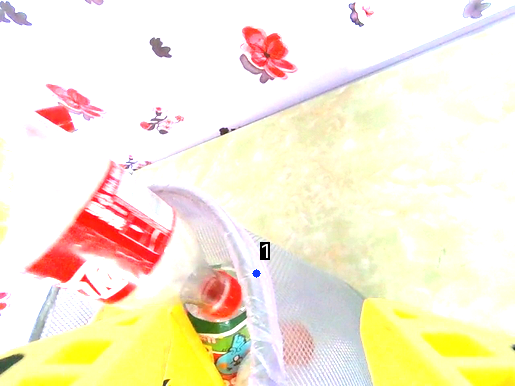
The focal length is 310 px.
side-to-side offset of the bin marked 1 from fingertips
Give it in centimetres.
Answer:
Left: 0.4 centimetres.
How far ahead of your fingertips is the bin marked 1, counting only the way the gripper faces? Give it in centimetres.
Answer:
6.1 centimetres.
